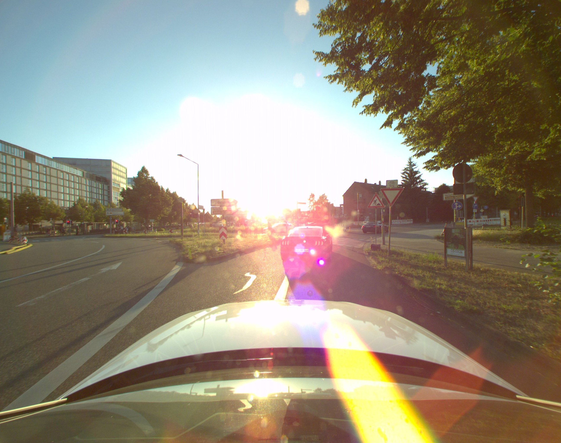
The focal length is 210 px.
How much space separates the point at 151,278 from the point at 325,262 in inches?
219

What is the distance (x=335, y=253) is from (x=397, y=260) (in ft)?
10.9

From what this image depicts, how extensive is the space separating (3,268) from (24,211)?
7618cm

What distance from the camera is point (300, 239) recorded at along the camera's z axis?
7138 millimetres

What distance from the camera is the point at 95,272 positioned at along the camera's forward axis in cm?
708

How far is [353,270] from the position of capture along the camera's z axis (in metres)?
6.84

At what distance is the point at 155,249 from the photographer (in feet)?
46.5

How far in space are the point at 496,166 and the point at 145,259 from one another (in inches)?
730

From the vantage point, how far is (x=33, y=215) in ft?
190

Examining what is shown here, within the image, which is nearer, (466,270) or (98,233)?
(466,270)

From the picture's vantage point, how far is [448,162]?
616 centimetres

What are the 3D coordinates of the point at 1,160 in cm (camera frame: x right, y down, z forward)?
(-8700, -1814, 6452)

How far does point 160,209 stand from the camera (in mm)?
47033

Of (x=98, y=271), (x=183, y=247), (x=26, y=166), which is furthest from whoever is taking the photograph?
(x=26, y=166)

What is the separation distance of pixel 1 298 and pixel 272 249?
31.0ft

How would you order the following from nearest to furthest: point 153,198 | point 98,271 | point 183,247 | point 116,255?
point 98,271 < point 116,255 < point 183,247 < point 153,198

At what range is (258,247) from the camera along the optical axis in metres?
12.9

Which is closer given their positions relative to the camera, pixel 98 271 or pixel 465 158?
pixel 465 158

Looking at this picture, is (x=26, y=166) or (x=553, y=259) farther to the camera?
(x=26, y=166)

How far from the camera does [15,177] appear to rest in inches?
2703

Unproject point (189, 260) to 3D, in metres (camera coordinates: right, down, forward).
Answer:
(-3.85, 1.63, 8.53)

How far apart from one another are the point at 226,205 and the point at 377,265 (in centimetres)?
928

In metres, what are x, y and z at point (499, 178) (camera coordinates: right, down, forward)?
(11.34, -2.15, 11.06)
